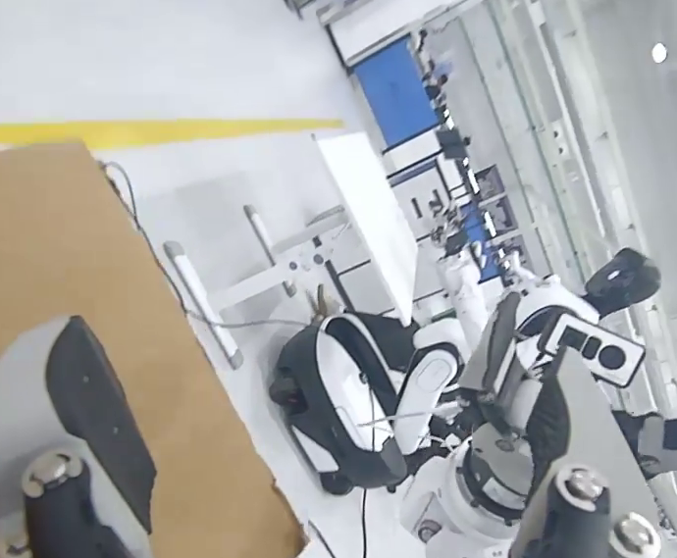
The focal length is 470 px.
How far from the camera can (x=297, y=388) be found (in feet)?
5.696

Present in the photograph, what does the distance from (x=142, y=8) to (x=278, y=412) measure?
6.111 ft

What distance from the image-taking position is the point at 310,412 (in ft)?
5.610

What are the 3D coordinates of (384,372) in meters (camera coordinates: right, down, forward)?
(0.198, 0.398, 1.983)

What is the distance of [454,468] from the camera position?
343 millimetres

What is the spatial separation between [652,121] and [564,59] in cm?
139.0

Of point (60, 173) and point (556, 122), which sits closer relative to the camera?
point (60, 173)

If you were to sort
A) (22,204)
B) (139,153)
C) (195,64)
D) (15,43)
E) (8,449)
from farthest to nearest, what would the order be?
(195,64) → (139,153) → (15,43) → (22,204) → (8,449)

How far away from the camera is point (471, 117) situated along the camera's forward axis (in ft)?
21.770

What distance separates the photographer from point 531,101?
21.130 ft

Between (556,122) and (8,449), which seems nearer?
(8,449)

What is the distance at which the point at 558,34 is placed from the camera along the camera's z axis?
241.69 inches

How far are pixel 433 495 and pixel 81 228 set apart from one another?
322 mm

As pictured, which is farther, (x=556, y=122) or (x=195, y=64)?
(x=556, y=122)

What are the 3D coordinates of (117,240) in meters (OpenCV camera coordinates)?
(-0.091, -0.016, 0.192)

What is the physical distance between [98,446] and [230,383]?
1568 millimetres

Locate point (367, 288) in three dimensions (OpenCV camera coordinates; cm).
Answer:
(19.1, 6.6, 304.4)

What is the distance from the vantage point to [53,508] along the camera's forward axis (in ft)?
0.233

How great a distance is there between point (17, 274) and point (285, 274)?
51.44 inches

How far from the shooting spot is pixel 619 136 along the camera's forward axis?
6.352 m

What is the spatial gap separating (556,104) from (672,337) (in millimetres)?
3622

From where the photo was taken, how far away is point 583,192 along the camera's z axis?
663.7 centimetres

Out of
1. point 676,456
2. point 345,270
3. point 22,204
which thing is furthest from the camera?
point 345,270
